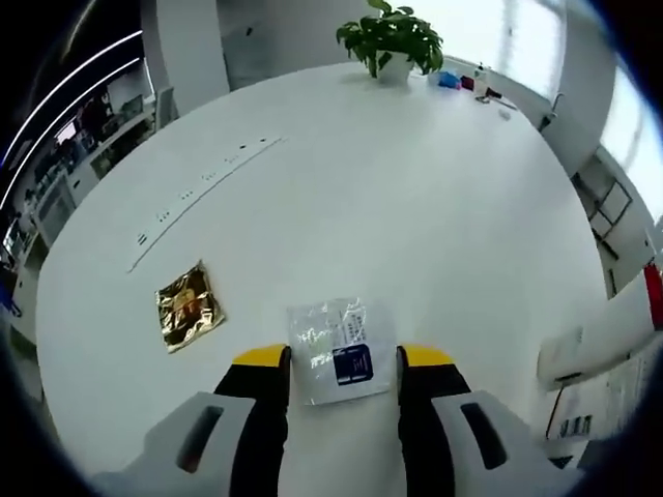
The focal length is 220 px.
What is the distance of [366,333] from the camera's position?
4.92 inches

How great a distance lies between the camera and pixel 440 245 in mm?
178

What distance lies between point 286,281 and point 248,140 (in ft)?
0.909

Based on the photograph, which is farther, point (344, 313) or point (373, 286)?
point (373, 286)

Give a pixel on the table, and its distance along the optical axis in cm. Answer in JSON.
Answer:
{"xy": [415, 206], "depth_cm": 20.6}

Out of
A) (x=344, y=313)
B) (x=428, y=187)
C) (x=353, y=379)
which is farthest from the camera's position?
(x=428, y=187)

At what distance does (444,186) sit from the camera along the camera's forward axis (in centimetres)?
22.6

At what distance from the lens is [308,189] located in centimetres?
22.4

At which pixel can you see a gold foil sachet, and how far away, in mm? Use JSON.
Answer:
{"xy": [188, 308], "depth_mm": 147}

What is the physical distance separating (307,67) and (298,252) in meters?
2.712

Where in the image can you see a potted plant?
[388,36]

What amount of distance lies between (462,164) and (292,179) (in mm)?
235

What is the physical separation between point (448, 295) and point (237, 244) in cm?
18.2

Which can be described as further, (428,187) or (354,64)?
(354,64)

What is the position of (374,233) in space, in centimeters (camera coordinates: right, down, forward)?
(3.3, -1.3, 18.7)

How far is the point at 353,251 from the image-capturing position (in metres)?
0.177

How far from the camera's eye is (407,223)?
0.194 metres

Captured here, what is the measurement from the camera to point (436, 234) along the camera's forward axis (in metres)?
0.185

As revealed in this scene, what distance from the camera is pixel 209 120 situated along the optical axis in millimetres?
427

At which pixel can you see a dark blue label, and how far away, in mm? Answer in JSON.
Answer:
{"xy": [341, 350], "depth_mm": 119}

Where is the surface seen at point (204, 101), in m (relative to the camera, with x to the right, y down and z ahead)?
(-1.549, -1.724, 1.801)
